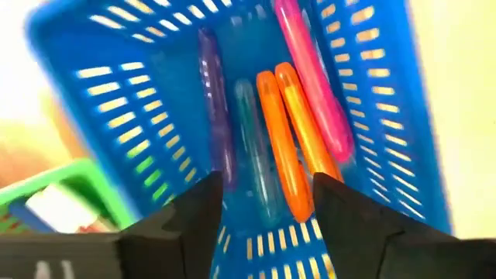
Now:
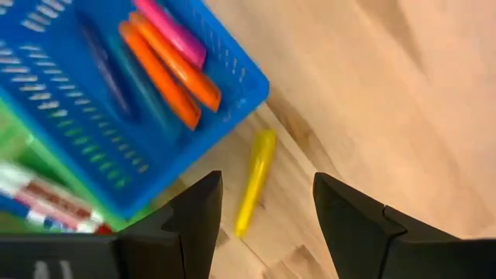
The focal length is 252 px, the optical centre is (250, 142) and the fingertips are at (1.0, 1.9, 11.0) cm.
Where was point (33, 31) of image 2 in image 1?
[144, 42]
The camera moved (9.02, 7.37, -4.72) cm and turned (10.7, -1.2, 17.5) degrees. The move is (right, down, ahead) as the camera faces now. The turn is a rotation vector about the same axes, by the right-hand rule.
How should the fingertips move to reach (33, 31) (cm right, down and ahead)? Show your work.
In image 1: (144, 42)
Lens distortion: small
Corrected for the turn = (144, 42) rotated by (-10.7, 1.2, -17.5) degrees = (137, 126)
Shift in x = 137 - 33 = 104 px
Pixels from centre = 137 - 250 = -113 px
Depth = (focal length * move right - pixels from centre * move ahead) / shift = (252 * 9.02 - (-113) * (-4.72)) / 104 = (2273.04 - 533.36) / 104 = 1739.68 / 104 = 16.7 cm
Right of the camera = (x - centre x) * depth / focal length = (33 - 250) * 16.7 / 252 = -14.4 cm
Down from the camera = (y - centre y) * depth / focal length = (31 - 142) * 16.7 / 252 = -7.4 cm
Offset = (right, down, depth) - fingertips = (-14.4, -7.4, 16.7) - (1.0, 1.9, 11.0) = (-15.4, -9.3, 5.7) cm
Between the fingers? no
